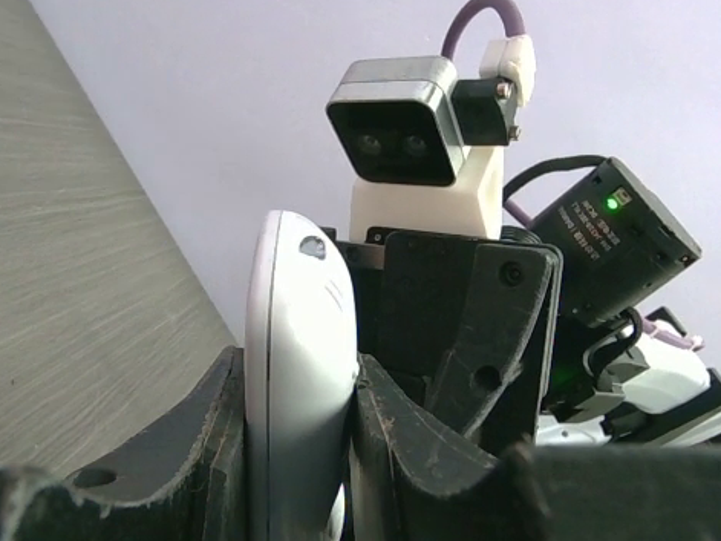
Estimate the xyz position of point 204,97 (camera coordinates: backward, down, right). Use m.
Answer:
(-0.726, -0.210, -0.191)

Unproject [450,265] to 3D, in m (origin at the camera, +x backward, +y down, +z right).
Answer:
(-0.204, -0.001, 0.030)

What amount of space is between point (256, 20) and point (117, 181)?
252 mm

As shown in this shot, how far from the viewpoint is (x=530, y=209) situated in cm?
71.0

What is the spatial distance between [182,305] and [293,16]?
0.361 meters

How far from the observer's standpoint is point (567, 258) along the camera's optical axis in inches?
10.25

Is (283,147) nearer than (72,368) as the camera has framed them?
No

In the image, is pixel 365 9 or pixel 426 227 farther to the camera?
pixel 365 9

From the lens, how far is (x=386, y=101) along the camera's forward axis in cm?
19.7

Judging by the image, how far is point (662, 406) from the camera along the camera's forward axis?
0.482 metres

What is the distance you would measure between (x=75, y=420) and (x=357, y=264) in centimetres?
26.7

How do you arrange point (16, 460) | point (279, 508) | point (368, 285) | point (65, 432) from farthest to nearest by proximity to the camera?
point (65, 432) → point (16, 460) → point (368, 285) → point (279, 508)

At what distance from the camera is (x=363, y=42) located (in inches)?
27.99

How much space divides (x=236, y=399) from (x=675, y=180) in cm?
74.0

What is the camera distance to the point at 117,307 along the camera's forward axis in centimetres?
51.4

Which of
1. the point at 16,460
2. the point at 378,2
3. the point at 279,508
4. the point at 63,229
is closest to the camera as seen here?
the point at 279,508

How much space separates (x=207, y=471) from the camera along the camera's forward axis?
0.078 m

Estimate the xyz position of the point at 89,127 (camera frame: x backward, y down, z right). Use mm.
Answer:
(-661, -161, -306)

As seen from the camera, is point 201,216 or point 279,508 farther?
point 201,216

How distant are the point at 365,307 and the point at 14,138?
16.84 inches

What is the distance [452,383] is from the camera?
0.174 metres

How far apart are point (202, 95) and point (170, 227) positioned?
6.59 inches

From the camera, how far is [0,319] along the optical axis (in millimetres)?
371
